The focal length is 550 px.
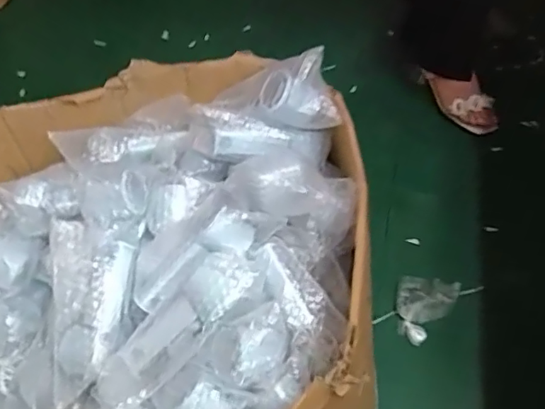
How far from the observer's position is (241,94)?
0.721 metres

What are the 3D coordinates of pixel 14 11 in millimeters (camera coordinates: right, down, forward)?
(-691, -517, 1480)

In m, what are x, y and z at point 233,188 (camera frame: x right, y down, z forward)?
(-0.045, -0.019, 0.646)

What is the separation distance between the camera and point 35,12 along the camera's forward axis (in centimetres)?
148.6

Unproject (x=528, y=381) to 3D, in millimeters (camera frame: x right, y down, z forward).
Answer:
(384, 265, 830)

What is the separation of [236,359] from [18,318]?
30.5 centimetres

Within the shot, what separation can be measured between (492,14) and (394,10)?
0.242m

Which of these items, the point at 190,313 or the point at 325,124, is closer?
the point at 190,313

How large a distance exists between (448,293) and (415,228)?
213mm

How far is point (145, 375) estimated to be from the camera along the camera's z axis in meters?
0.583

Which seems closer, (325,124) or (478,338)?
(325,124)

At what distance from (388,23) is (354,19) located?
106 mm

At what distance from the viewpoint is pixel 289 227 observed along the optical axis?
0.677m

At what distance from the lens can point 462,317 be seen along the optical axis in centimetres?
88.2

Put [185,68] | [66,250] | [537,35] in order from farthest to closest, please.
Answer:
[537,35]
[185,68]
[66,250]

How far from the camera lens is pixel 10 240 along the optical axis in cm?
70.9

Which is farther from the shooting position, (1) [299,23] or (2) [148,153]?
(1) [299,23]

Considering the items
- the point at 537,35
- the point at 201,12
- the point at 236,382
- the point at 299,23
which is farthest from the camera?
the point at 201,12

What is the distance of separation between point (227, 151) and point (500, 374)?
54.0 centimetres

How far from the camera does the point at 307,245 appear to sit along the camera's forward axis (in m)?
0.665

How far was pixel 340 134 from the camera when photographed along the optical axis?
2.200ft

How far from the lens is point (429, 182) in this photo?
108.0 centimetres

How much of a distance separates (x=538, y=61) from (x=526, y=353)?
2.188 ft
